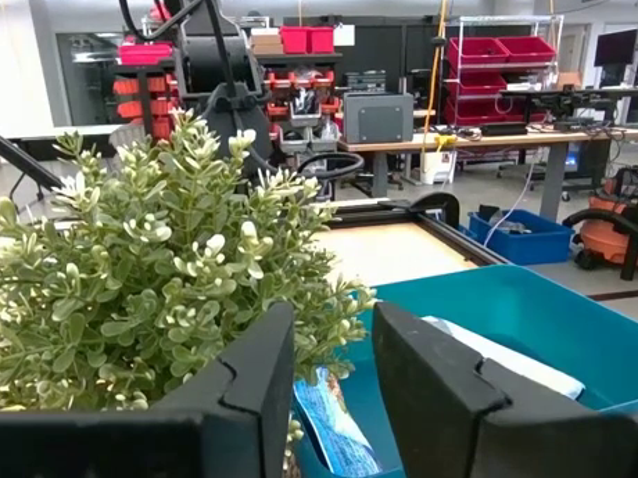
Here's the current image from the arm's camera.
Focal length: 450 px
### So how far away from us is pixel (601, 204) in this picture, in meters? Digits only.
2.34

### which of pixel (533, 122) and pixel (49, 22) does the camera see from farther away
pixel (49, 22)

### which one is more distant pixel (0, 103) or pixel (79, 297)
pixel (0, 103)

